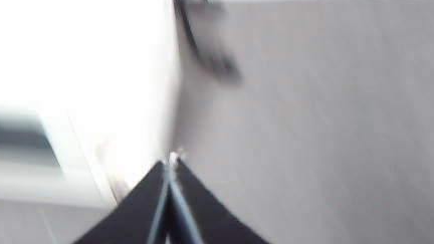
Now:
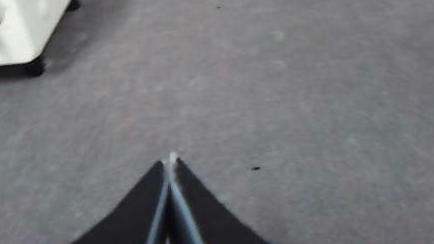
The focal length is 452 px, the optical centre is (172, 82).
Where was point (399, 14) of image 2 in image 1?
out of view
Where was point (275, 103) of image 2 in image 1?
out of view
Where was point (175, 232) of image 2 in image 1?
on the gripper
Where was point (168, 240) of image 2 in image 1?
on the gripper
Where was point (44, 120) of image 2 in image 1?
out of view
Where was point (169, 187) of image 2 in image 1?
on the gripper
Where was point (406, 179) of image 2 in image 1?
out of view
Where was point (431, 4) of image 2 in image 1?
out of view
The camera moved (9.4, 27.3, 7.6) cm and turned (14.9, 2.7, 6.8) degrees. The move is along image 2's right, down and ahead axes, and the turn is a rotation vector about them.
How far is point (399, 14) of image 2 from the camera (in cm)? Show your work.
Same point in image 1: out of view, so can't triangulate
Depth ≈ 43.1 cm
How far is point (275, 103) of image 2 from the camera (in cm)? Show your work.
Same point in image 1: out of view, so can't triangulate
Depth ≈ 34.1 cm
